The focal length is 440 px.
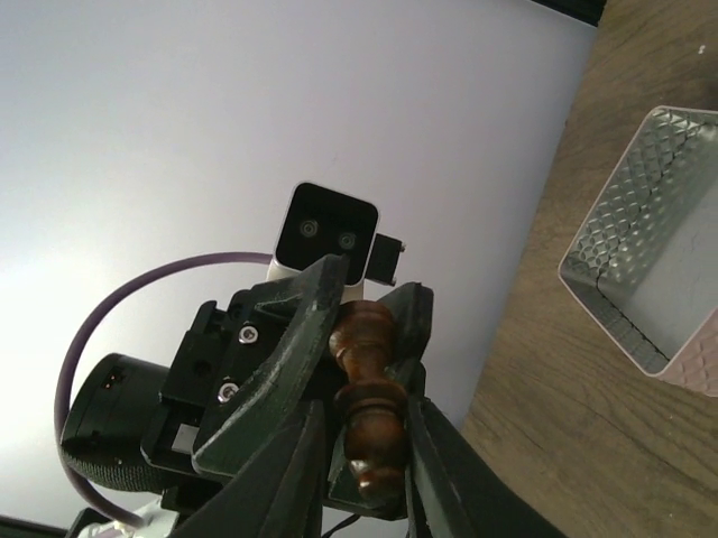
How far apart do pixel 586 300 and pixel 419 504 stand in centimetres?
37.1

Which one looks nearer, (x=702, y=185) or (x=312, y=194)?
(x=312, y=194)

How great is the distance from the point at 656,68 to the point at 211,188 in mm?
571

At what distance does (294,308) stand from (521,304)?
511 millimetres

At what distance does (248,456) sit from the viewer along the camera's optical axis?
0.423ft

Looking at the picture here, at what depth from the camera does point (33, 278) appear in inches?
24.77

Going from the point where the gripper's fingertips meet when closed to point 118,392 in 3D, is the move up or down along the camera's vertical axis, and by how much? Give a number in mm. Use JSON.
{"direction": "down", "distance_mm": 26}

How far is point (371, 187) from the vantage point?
2.192 ft

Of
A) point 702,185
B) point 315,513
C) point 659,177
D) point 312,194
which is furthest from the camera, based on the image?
point 659,177

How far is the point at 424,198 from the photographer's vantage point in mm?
678

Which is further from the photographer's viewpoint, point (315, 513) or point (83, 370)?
point (83, 370)

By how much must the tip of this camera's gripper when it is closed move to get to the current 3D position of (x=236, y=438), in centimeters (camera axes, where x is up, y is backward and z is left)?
(-1.6, -3.5, 3.8)

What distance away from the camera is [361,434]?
0.084m

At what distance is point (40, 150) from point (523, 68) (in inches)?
28.52

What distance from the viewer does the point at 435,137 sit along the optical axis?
67.1 cm

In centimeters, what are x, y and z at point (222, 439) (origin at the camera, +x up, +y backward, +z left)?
(-5.2, -13.2, 4.1)

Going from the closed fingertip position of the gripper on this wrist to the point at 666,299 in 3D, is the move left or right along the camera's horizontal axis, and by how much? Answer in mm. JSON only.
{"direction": "right", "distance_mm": 254}

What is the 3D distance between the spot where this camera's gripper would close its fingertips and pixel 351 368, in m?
0.013

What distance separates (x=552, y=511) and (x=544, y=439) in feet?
0.223

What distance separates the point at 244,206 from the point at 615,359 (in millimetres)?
507

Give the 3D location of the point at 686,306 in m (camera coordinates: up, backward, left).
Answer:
(-0.029, -0.336, -0.255)

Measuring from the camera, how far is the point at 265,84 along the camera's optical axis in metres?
0.638

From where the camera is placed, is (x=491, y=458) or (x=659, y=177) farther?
(x=491, y=458)

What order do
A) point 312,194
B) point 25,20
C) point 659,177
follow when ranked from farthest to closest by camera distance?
point 25,20 → point 659,177 → point 312,194

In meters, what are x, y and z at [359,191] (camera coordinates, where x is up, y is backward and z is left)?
(0.118, -0.667, -0.004)

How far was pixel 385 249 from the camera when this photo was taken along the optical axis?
0.712ft

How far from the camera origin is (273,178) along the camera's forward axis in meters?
0.651
